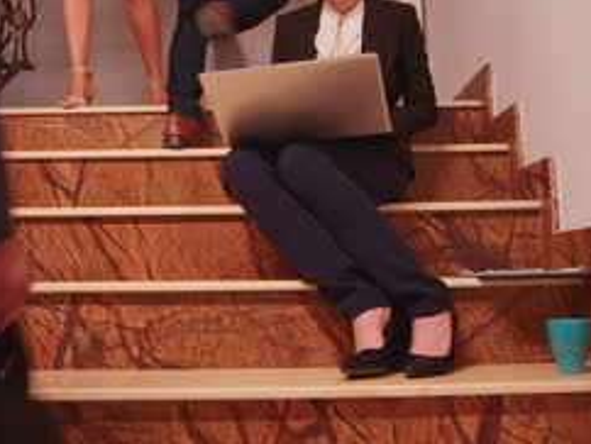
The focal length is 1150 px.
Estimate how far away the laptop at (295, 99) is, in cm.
216.0
